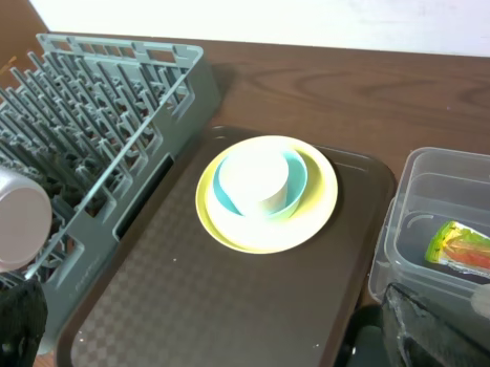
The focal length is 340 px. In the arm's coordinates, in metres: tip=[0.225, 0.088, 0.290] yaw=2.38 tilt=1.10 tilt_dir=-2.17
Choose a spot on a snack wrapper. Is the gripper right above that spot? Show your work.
Snack wrapper: at (462, 250)
Where the gripper would land: below the image
Gap right in the image ≈ 0.179 m
Gap up in the image ≈ 0.127 m
Image right, in the arm's axes = (cos(yaw), sin(yaw)) = (cos(2.38), sin(2.38)) = (-0.724, 0.690)
Image up, in the arm's axes = (-sin(yaw), cos(yaw)) = (-0.690, -0.724)
Move = gap right · image right + gap up · image up = 0.179 · (-0.724, 0.690) + 0.127 · (-0.690, -0.724) = (-0.217, 0.032) m
New position = tip + move = (0.225, 0.088) + (-0.217, 0.032) = (0.008, 0.120) m
Distance to move = √((-0.217)² + 0.032²) = 0.219 m
Lined up (within 0.02 m)? 0.219 ≥ 0.02, so no
